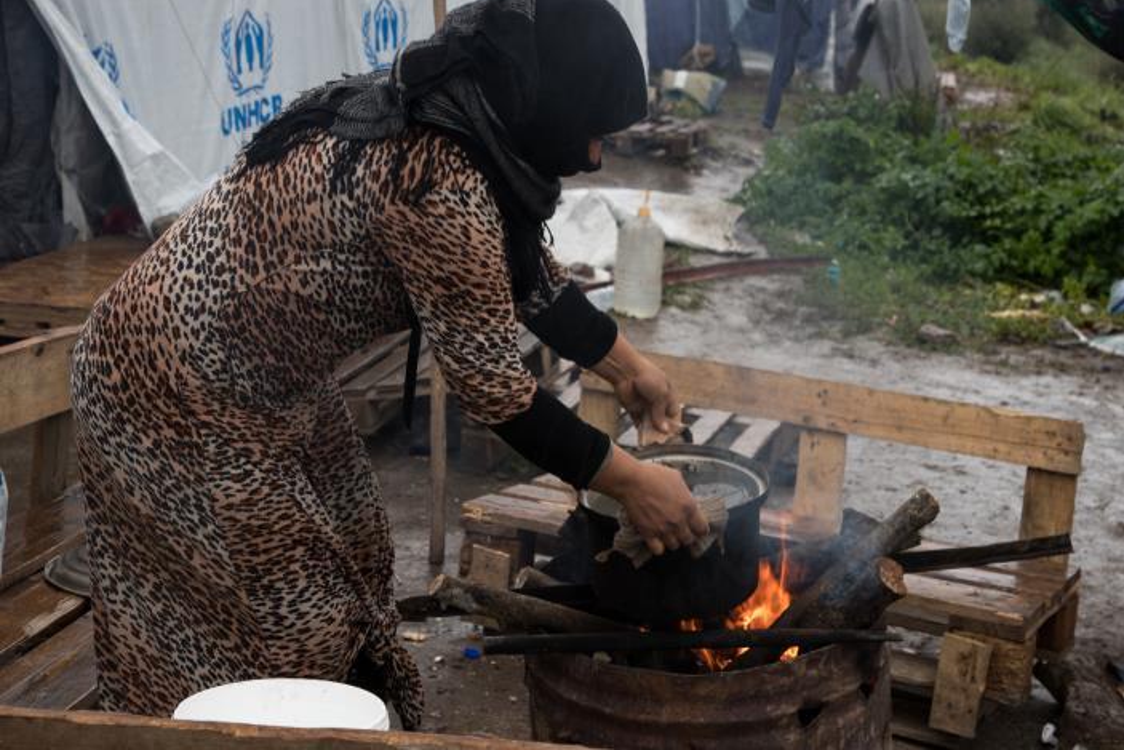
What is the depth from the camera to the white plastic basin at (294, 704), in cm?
220.7
